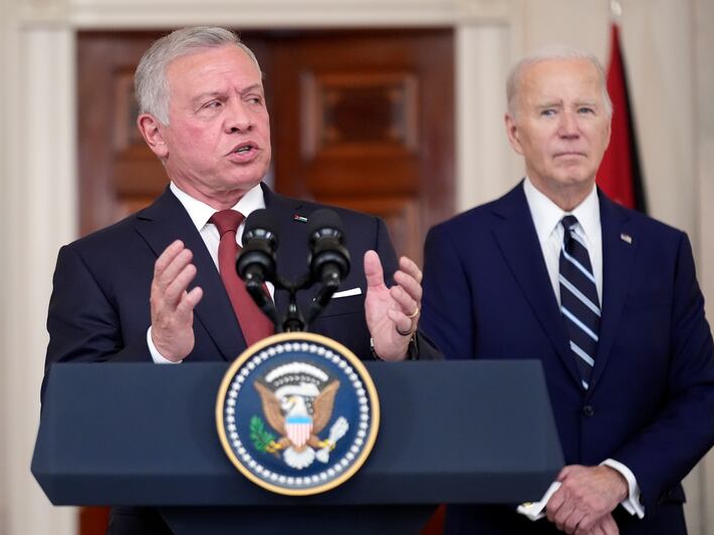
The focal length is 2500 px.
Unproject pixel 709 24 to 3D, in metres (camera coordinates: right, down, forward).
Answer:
(1.32, -0.91, 9.38)

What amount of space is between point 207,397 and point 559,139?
2743 mm

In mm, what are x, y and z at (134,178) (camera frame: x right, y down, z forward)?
(-1032, -414, 11577)

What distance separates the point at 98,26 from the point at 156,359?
7.37 meters

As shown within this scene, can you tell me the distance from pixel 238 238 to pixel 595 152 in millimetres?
1546

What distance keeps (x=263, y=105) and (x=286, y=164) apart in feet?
21.2

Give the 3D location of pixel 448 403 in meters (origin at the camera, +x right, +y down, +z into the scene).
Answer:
(0.13, 0.20, 3.65)

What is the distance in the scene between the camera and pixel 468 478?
11.8 feet

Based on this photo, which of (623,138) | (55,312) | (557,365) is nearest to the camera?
(55,312)

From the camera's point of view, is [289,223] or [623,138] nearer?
[289,223]

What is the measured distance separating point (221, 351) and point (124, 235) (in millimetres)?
615

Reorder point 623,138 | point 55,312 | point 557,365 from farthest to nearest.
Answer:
point 623,138 > point 557,365 > point 55,312

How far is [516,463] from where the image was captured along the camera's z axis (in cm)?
360

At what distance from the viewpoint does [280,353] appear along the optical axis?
354 cm

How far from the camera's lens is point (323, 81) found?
461 inches

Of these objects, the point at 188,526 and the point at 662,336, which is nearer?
the point at 188,526

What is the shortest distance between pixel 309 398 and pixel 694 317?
2.83 m

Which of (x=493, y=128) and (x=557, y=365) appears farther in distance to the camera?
(x=493, y=128)

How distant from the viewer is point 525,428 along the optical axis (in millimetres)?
3635

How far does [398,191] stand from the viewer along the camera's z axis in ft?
37.9

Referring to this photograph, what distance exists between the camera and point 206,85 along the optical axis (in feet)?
16.8

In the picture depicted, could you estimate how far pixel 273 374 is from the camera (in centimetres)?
353

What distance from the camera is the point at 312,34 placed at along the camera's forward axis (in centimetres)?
1164
